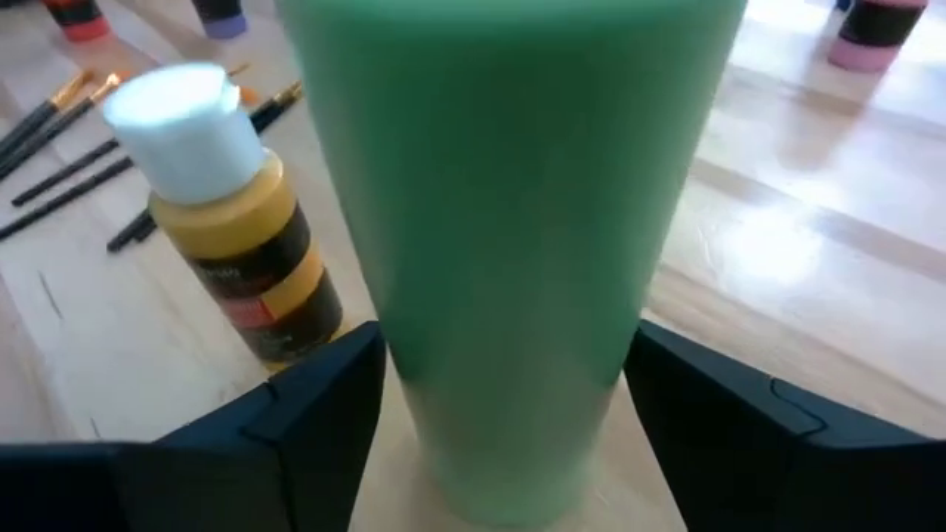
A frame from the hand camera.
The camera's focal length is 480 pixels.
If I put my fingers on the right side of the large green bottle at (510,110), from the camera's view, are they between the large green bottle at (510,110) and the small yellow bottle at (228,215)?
no
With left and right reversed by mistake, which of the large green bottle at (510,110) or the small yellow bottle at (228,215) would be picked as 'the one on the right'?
the small yellow bottle
